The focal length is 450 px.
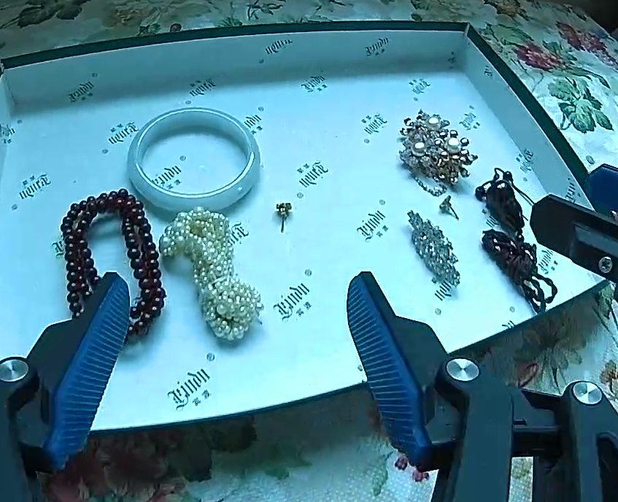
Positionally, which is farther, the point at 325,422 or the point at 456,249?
the point at 456,249

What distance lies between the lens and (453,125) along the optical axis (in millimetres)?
281

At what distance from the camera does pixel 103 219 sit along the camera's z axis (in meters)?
0.205

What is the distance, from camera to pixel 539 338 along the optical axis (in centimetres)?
21.6

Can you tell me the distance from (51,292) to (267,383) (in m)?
0.105

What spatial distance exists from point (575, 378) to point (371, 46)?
248 millimetres

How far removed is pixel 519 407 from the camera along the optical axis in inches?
3.21

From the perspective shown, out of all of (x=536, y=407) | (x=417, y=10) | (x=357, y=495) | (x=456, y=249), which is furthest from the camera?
(x=417, y=10)

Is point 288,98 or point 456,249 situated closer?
point 456,249

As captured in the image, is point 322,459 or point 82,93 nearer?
point 322,459

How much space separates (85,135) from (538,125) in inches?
11.17

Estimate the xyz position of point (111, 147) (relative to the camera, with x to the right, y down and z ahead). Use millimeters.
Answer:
(-109, -56, 227)

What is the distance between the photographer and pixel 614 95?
14.09 inches

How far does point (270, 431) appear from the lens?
175 mm

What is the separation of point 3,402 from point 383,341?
7.8cm

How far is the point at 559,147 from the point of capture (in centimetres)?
24.8

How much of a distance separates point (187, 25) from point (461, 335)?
0.922ft

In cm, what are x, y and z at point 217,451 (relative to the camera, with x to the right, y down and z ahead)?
(-3.4, 8.2, 16.7)

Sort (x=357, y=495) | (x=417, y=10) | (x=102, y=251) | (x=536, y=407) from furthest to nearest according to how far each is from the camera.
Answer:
(x=417, y=10), (x=102, y=251), (x=357, y=495), (x=536, y=407)

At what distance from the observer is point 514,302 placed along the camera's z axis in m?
0.221

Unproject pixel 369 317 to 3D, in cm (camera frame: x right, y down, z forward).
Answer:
(1.5, 1.6, 10.9)

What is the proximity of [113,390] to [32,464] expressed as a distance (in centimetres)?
11.3

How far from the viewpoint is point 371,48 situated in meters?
0.289
